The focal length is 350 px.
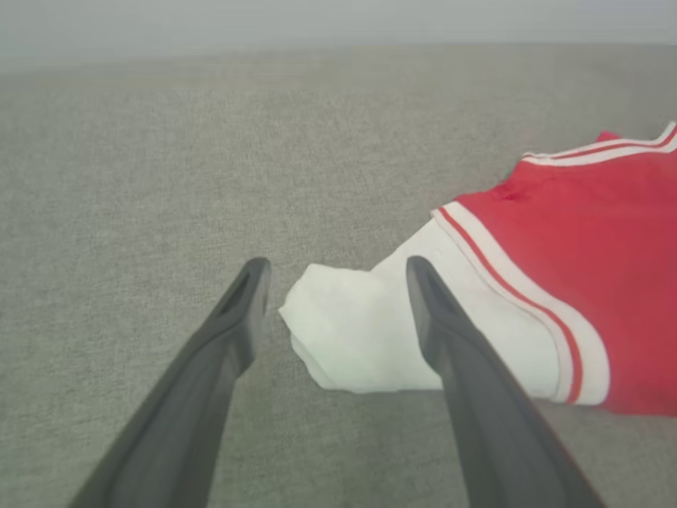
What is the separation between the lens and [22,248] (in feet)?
0.592

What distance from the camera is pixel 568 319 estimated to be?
0.149 m

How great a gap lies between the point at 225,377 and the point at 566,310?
0.494 ft

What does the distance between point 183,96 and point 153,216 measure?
11.9 cm

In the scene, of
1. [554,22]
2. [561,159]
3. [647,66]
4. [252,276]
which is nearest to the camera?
[252,276]

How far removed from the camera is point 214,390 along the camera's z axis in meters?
0.068

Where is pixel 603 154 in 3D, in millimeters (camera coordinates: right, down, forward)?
(170, -64, 208)

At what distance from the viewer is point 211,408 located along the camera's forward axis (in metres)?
0.067

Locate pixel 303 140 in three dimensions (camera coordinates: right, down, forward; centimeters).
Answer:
(-2.4, -7.8, 23.3)

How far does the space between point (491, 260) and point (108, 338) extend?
188 millimetres

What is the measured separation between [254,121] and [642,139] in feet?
1.003

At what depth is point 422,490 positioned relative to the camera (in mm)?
138

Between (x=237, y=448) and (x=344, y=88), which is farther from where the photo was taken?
(x=344, y=88)

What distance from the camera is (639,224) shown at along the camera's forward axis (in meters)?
0.178

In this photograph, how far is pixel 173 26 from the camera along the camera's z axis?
40.6 centimetres

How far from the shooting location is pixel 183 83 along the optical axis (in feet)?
0.886

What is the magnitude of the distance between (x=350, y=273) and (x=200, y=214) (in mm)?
94

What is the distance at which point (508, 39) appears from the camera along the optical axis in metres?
0.510

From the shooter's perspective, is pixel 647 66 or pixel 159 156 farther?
pixel 647 66

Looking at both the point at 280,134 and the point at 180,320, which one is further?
the point at 280,134

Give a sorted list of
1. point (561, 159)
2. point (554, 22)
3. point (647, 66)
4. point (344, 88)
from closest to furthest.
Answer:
point (561, 159) → point (344, 88) → point (647, 66) → point (554, 22)

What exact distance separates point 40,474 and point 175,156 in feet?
0.567

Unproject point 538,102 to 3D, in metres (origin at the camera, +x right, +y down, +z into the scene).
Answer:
(0.168, -0.128, 0.276)
